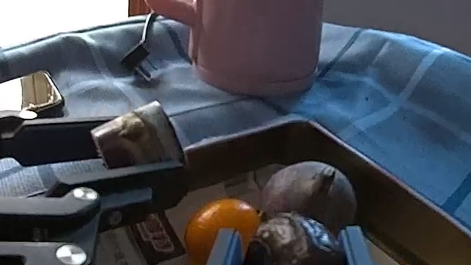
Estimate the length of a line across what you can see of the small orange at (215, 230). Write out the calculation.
Physical size ≈ 3.8 cm
Edges: (184, 241), (259, 215)
Apparent size = √((259 - 184)² + (241 - 215)²) = 79 px
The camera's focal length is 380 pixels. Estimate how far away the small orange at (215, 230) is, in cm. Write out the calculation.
Depth = focal length × physical size / apparent size = 380 × 3.8 / 79 = 18.3 cm
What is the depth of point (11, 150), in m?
0.118
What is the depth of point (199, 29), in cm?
36.6
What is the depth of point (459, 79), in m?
0.364
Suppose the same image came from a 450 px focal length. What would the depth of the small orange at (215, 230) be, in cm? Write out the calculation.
Depth = focal length × physical size / apparent size = 450 × 3.8 / 79 = 21.6 cm
